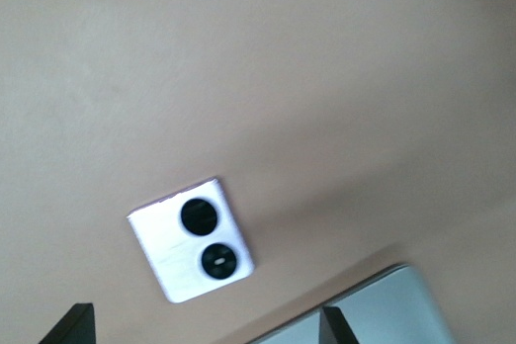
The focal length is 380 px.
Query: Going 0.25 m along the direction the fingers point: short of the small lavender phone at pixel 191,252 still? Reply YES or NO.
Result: NO
